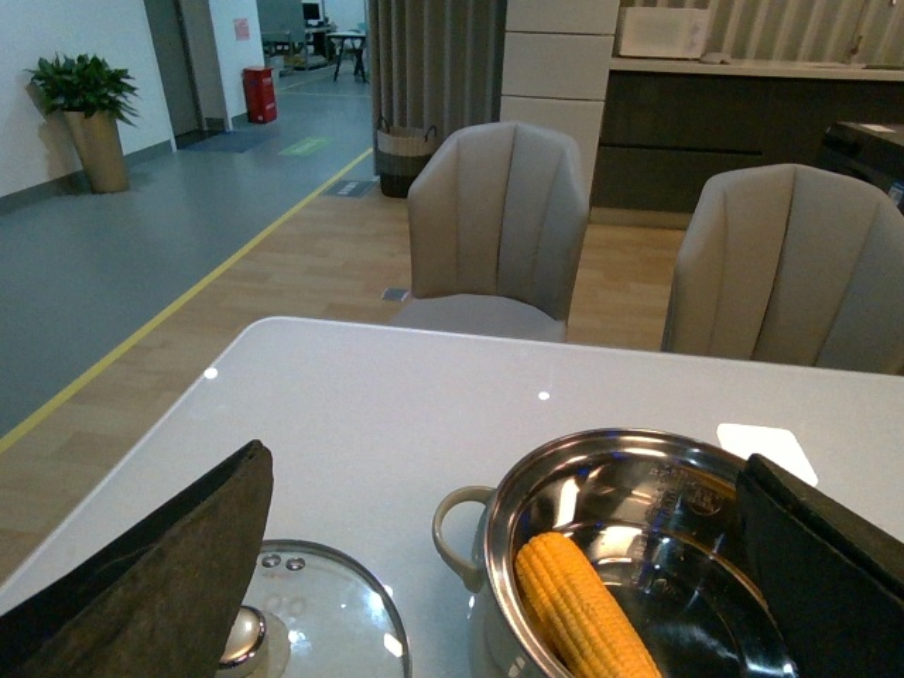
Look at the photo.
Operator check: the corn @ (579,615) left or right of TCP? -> Right, no doubt.
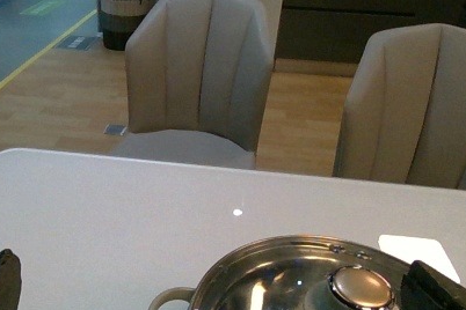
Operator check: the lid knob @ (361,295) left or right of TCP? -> Right, no doubt.
